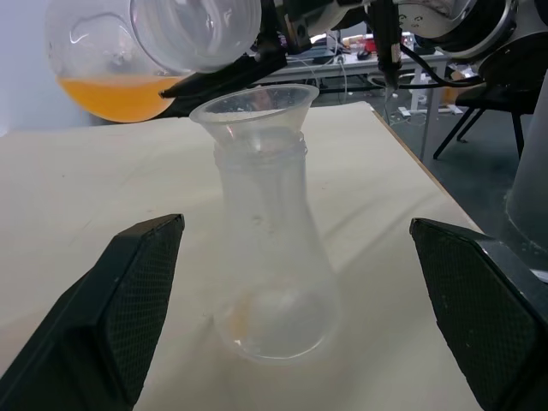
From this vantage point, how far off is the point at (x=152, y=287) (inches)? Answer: 3.0 inches.
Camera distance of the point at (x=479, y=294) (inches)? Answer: 2.8 inches.
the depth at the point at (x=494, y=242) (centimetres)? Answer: 7.3 centimetres.
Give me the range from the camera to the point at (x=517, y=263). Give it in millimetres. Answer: 67 millimetres.
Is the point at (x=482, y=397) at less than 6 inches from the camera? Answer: Yes.
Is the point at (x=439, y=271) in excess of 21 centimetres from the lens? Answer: No.
